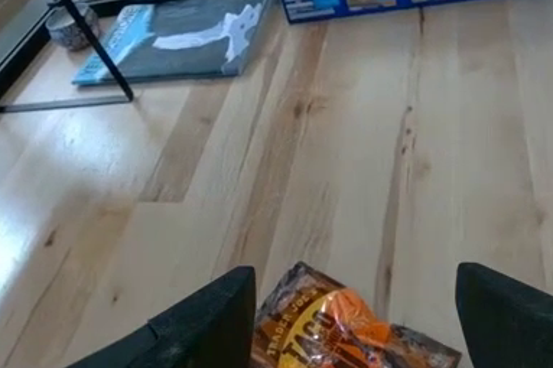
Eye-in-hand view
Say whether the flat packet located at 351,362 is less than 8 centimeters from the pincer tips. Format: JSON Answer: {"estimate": false}
